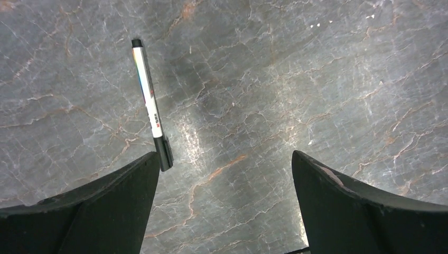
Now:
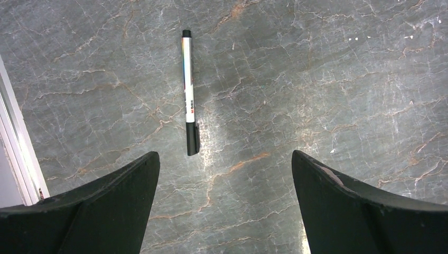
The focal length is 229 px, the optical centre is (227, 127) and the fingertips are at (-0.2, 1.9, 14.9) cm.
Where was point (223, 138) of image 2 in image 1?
[196, 148]
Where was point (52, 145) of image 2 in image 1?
[8, 184]
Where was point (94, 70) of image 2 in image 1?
[40, 96]
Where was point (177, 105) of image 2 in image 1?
[141, 120]
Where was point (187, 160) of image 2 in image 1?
[162, 175]
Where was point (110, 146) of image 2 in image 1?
[75, 175]
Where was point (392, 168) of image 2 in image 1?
[370, 149]
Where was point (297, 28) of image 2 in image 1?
[256, 22]
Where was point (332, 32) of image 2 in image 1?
[292, 21]
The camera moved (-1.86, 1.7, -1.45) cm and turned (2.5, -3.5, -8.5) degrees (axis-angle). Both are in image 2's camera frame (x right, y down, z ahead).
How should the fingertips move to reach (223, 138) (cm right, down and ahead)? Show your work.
Same point in image 1: (196, 148)
Lens distortion: small
Without the rotation = (196, 148) rotated by (-2.5, 3.5, 8.5) degrees = (207, 154)
Shift in x = 207 - 223 = -16 px
Pixels from centre = 207 - 227 = -20 px
Depth = (focal length * move right - pixels from centre * move ahead) / shift = (229 * (-1.86) - (-20) * (-1.45)) / (-16) = (-425.94 - 29) / (-16) = -454.94 / (-16) = 28.4 cm
Right of the camera = (x - centre x) * depth / focal length = (223 - 227) * 28.4 / 229 = -0.5 cm
Down from the camera = (y - centre y) * depth / focal length = (138 - 127) * 28.4 / 229 = 1.4 cm
From the fingertips = (right, down, depth) - fingertips = (-0.5, 1.4, 28.4) - (-0.2, 1.9, 14.9) = (-0.3, -0.5, 13.5) cm
Between the fingers? no
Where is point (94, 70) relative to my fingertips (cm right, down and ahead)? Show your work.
Same point in image 1: (40, 96)
Lens distortion: small
Without the rotation = (40, 96) rotated by (-2.5, 3.5, 8.5) degrees = (69, 82)
Shift in x = 69 - 94 = -25 px
Pixels from centre = 69 - 227 = -158 px
Depth = (focal length * move right - pixels from centre * move ahead) / shift = (229 * (-1.86) - (-158) * (-1.45)) / (-25) = (-425.94 - 229.1) / (-25) = -655.04 / (-25) = 26.2 cm
Right of the camera ~ -15.4 cm
Down from the camera ~ -6.6 cm
From the fingertips = (right, down, depth) - fingertips = (-15.4, -6.6, 26.2) - (-0.2, 1.9, 14.9) = (-15.2, -8.5, 11.3) cm
Between the fingers? no
